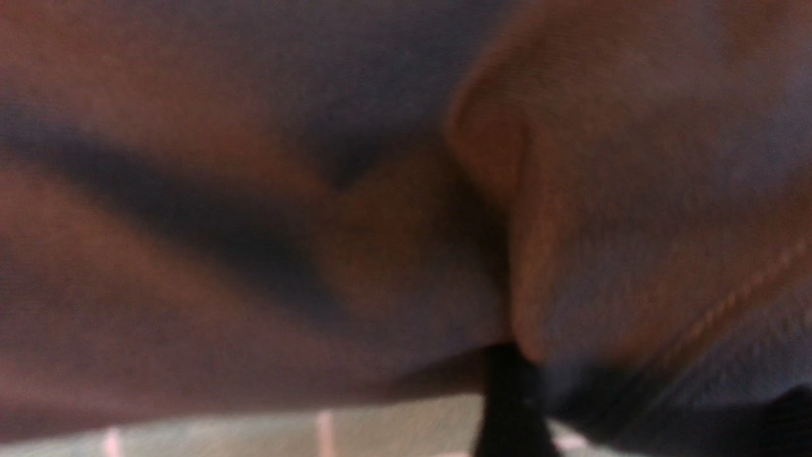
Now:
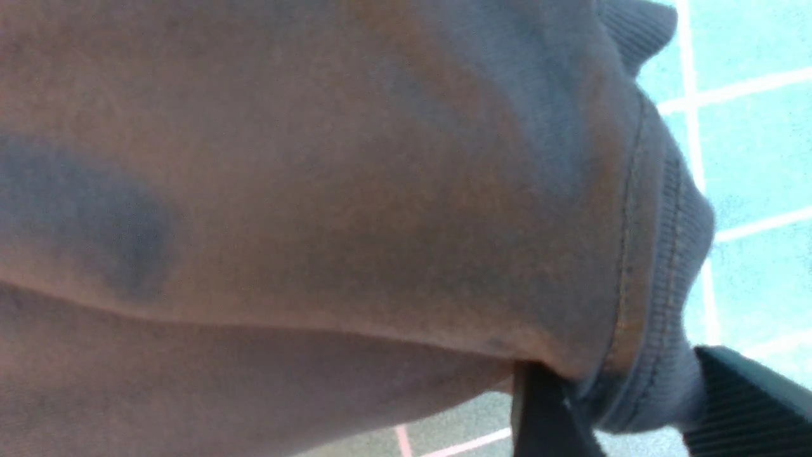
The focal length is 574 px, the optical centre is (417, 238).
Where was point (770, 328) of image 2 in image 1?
out of view
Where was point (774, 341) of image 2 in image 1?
out of view
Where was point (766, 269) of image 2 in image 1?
out of view
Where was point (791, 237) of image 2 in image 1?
out of view
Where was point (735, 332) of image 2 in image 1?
out of view
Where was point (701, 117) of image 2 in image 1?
out of view
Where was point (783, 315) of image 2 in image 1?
out of view
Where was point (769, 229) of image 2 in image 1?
out of view
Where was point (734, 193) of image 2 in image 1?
out of view
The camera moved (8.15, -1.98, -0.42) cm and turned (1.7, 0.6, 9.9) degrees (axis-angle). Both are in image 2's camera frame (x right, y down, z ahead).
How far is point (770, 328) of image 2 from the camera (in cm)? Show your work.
In image 1: out of view, so can't triangulate
Depth ≈ 18.5 cm
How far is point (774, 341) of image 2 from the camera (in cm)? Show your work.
In image 1: out of view, so can't triangulate
Depth ≈ 18.7 cm
